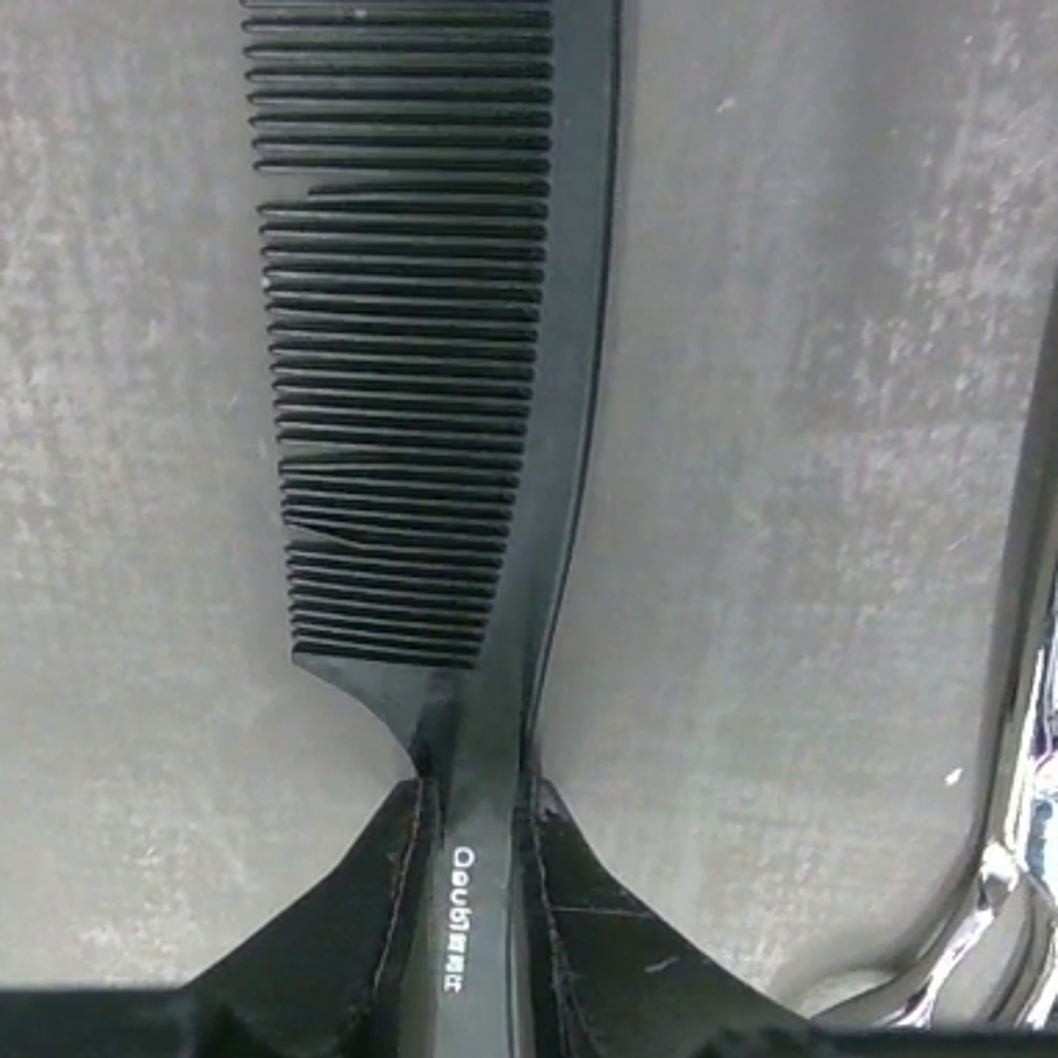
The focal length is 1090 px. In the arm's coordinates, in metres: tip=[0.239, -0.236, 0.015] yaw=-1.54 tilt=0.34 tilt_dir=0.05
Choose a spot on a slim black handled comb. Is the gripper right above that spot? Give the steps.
Slim black handled comb: pixel (445, 131)
Where the gripper would land: (477, 792)
Error right in the picture ≈ -0.002 m
Error up in the picture ≈ 0.084 m
Picture right, in the arm's axes = (cos(yaw), sin(yaw)) = (cos(-1.54), sin(-1.54)) = (0.031, -1.000)
Picture up, in the arm's axes = (-sin(yaw), cos(yaw)) = (1.000, 0.031)
Move = error right * picture right + error up * picture up = -0.002 * (0.031, -1.000) + 0.084 * (1.000, 0.031) = (0.084, 0.005) m
Goal = tip + move = (0.239, -0.236) + (0.084, 0.005) = (0.323, -0.231) m
Distance to move = sqrt(0.084^2 + 0.005^2) = 0.084 m
Lined up (within 0.02 m)? 0.084 >= 0.02, so no
